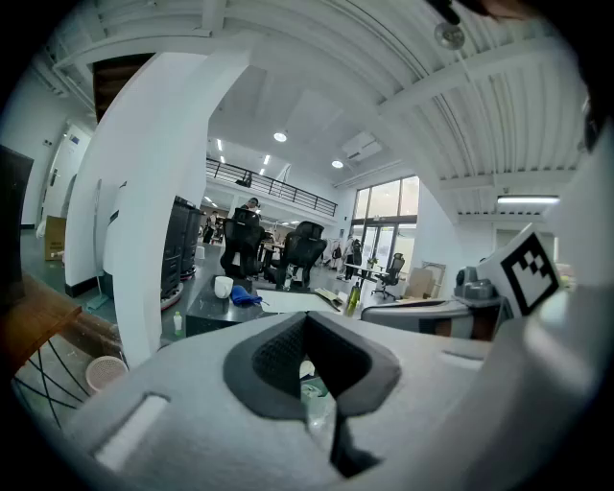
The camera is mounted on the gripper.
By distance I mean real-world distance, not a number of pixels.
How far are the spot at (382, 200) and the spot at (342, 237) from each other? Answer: Just about 2599 mm.
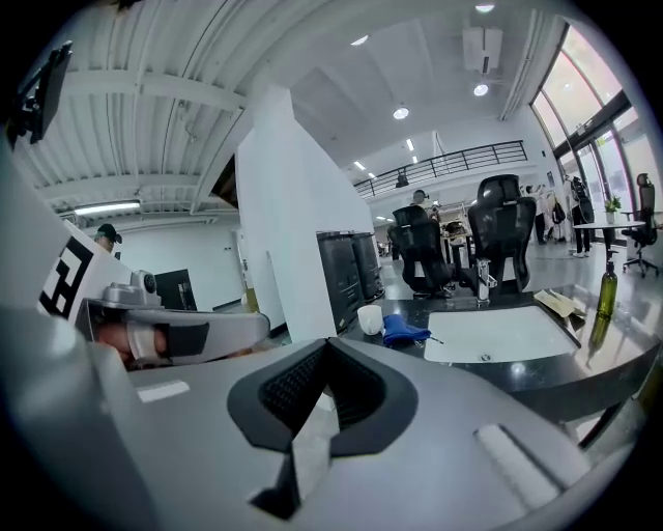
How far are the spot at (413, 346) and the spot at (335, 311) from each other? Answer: Just about 959 mm.
